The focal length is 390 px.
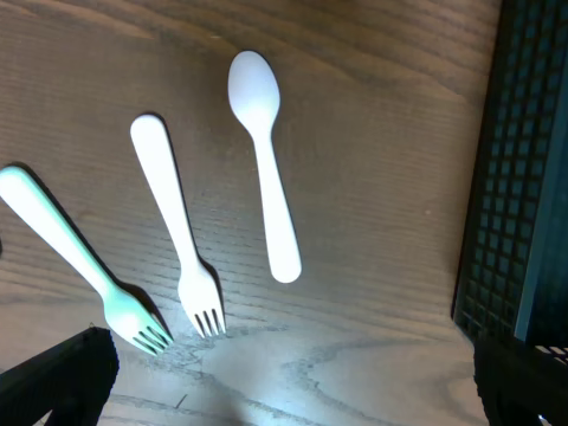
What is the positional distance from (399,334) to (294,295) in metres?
0.089

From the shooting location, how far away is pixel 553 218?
11.40 inches

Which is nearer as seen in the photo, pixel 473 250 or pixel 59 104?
pixel 59 104

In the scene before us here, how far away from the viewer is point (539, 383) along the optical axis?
0.226ft

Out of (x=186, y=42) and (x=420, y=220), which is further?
(x=420, y=220)

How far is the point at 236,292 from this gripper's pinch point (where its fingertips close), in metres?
0.188

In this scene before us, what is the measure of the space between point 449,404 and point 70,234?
1.034ft

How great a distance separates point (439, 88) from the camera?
10.81 inches

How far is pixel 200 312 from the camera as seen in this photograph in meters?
0.274

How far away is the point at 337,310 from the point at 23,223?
228mm

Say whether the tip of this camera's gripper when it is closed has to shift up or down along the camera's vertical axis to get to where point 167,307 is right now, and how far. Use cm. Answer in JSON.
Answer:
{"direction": "down", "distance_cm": 3.3}

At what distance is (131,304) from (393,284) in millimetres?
189

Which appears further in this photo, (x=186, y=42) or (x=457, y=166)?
(x=457, y=166)

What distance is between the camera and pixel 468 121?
280mm

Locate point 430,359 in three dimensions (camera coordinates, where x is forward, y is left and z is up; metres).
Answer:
(0.301, -0.116, -0.116)

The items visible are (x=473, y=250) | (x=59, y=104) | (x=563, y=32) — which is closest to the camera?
(x=563, y=32)

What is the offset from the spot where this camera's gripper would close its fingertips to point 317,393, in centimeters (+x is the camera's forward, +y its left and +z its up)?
(20.0, -2.6, -10.5)

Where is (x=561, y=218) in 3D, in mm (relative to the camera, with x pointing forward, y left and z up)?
(290, -214, -4)

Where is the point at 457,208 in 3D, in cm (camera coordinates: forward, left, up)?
(28.8, -13.1, 0.3)

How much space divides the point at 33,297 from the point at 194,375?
0.125 meters

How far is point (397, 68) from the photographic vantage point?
0.270 meters

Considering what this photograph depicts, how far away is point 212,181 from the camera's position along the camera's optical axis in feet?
0.877

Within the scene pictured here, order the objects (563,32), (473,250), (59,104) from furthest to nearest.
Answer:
(473,250) > (59,104) > (563,32)

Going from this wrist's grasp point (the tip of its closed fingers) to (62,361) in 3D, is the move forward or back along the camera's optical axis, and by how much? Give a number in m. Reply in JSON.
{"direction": "back", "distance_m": 0.018}

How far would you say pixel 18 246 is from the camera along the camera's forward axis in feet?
0.853

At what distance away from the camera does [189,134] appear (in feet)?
0.859

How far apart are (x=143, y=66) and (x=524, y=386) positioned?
0.262 m
